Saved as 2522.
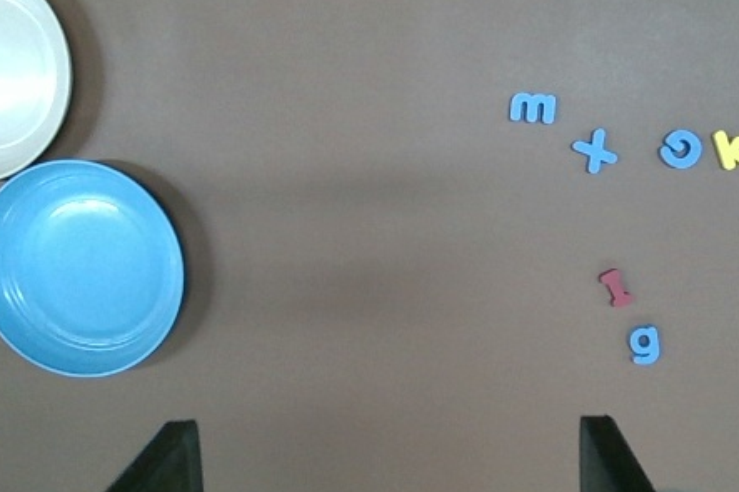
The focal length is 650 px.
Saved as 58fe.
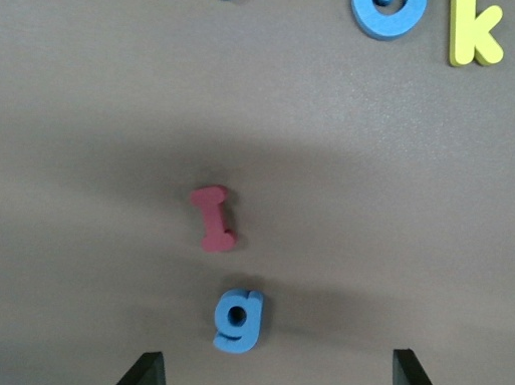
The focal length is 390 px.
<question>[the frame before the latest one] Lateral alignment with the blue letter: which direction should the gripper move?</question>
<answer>Right.</answer>
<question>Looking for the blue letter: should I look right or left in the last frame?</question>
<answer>Right.</answer>
